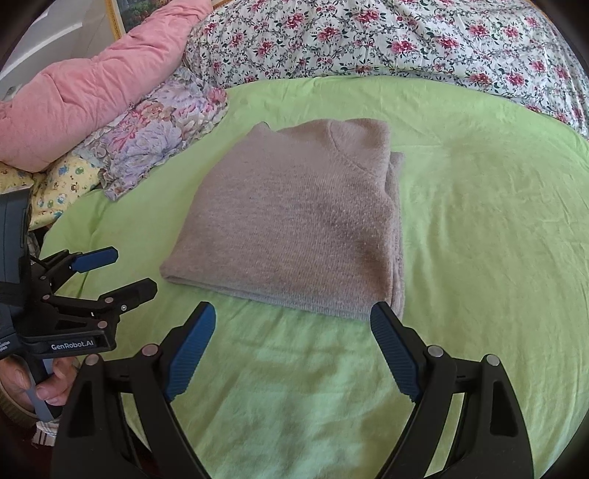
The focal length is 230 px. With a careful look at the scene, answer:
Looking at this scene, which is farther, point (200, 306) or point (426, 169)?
point (426, 169)

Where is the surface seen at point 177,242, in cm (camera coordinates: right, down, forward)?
(-12.8, -0.3, 23.2)

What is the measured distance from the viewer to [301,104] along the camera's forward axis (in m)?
0.46

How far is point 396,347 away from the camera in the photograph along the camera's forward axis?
0.263ft

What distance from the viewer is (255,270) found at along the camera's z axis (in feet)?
0.57

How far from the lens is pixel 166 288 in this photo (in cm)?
22.4

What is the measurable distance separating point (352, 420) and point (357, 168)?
0.689 ft

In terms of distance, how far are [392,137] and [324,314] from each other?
1.037 ft

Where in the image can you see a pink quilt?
[92, 88]

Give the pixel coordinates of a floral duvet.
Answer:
[387, 40]

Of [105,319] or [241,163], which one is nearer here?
[105,319]

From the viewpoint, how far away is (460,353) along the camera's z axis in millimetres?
122

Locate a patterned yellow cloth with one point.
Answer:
(62, 188)

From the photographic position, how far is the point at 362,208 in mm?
174

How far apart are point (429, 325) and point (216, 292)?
0.19m

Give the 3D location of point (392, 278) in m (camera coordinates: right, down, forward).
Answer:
(0.066, 0.022, 0.144)

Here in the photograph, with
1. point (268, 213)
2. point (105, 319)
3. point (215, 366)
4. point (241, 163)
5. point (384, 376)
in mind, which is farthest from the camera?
point (241, 163)

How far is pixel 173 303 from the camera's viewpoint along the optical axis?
209 mm

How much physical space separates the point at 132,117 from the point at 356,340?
0.70 m

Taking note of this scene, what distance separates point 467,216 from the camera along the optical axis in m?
0.20
